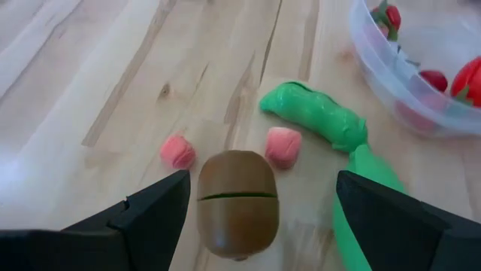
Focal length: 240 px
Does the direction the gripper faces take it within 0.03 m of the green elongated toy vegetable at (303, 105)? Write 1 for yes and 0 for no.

0

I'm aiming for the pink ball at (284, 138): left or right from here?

Right.

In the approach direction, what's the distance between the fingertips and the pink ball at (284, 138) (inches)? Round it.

4 in.

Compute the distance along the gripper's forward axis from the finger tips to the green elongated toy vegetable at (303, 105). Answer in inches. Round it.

4 in.

